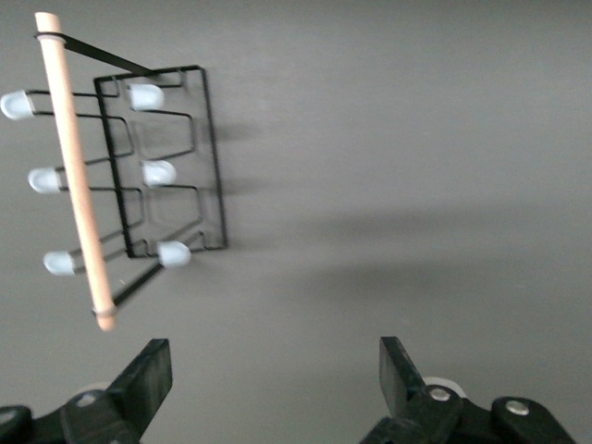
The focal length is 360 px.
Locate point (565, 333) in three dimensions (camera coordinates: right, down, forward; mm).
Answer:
(367, 148, 489)

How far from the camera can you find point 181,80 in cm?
43.1

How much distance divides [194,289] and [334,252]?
0.20m

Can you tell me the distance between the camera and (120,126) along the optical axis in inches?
17.57

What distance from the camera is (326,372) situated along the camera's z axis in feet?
1.69

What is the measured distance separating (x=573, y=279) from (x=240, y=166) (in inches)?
18.22

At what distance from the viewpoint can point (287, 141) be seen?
0.44 m

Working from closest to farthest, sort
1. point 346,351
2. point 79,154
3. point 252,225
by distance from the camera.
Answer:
point 79,154
point 252,225
point 346,351

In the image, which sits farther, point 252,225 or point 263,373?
point 263,373

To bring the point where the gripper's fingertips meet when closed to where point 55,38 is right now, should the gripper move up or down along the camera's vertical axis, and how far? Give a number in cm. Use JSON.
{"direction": "up", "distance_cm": 20.0}

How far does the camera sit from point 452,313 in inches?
19.20

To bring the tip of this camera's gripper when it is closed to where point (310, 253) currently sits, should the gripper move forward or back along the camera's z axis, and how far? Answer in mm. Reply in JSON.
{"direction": "forward", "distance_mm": 311}

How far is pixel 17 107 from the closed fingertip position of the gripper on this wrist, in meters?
0.30

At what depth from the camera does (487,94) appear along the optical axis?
16.69 inches

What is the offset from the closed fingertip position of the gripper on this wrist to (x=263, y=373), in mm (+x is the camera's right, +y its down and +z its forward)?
(-41, 151, 354)

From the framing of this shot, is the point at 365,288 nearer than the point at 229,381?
Yes

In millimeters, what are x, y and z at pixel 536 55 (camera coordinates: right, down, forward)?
(277, -198, 413)

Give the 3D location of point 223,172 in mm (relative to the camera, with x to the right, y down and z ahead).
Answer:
(-96, -68, 455)

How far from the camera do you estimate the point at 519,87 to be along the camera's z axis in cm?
42.1

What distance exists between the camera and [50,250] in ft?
1.59

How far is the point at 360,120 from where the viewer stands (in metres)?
0.43

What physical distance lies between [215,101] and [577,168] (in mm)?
455

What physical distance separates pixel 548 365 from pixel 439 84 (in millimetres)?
416

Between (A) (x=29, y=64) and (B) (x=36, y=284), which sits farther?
(B) (x=36, y=284)

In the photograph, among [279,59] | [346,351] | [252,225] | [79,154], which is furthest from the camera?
[346,351]

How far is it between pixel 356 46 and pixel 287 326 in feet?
1.21

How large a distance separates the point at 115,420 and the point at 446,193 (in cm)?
43.9
